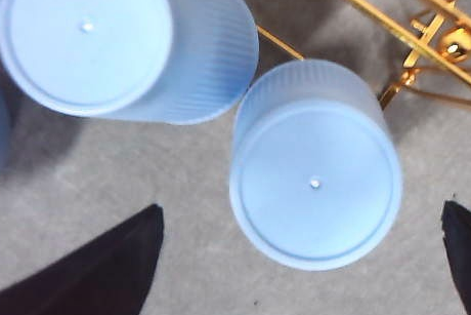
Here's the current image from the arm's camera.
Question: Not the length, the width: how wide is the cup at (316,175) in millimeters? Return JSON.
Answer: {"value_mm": 54}

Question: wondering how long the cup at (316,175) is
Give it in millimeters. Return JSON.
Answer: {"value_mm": 76}

